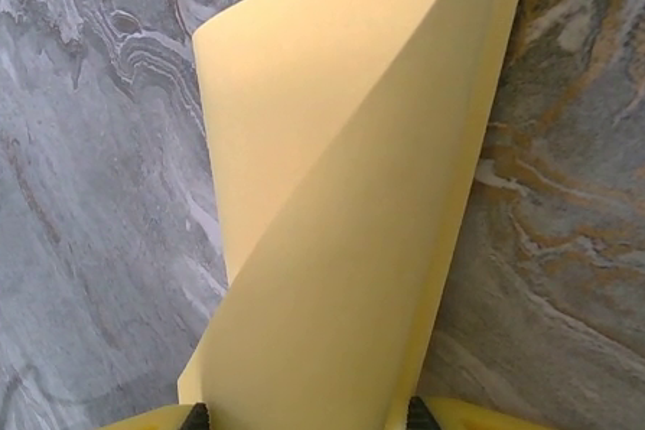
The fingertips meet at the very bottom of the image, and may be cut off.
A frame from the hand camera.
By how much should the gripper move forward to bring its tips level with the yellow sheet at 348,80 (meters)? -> 0.022
